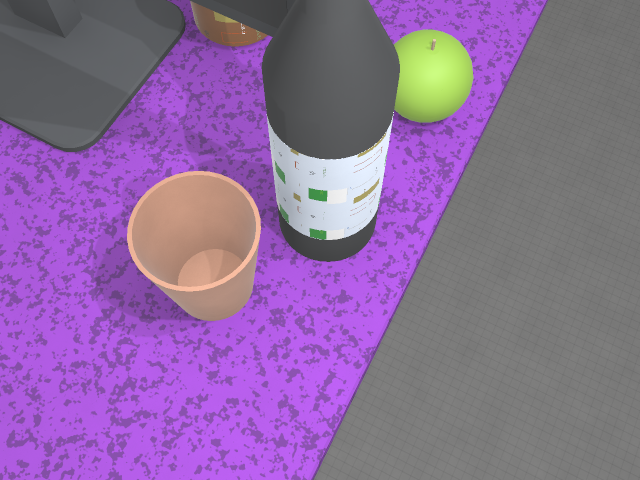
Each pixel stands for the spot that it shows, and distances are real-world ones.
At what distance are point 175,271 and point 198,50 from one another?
0.702 feet

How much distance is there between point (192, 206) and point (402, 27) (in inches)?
10.73

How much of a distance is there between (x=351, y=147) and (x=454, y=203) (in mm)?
1239

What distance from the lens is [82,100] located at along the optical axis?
0.602 m

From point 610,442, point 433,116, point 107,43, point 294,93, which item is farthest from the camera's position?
point 610,442

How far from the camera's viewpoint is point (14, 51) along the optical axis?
62.3cm

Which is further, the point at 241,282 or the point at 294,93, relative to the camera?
the point at 241,282

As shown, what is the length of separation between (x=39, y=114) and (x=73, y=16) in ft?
0.315

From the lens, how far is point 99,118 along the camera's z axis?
23.42 inches

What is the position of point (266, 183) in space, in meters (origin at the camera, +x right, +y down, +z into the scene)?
(-0.043, -0.045, 0.581)

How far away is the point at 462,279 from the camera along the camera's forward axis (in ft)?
5.049

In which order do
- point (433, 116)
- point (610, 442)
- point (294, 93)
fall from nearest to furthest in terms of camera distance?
point (294, 93) → point (433, 116) → point (610, 442)

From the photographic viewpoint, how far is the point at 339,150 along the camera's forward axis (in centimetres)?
40.8

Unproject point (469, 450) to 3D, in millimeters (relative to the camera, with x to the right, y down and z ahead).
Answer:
(286, 403, 1392)

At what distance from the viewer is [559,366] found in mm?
1461

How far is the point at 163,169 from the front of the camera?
586mm

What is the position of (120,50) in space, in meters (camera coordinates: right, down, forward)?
(-0.171, -0.163, 0.624)

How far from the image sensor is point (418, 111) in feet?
1.857

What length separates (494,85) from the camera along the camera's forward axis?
0.621 meters

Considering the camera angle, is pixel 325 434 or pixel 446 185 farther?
pixel 446 185

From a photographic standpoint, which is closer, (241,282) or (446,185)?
(241,282)

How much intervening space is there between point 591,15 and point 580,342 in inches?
34.18

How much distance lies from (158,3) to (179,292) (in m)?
0.319
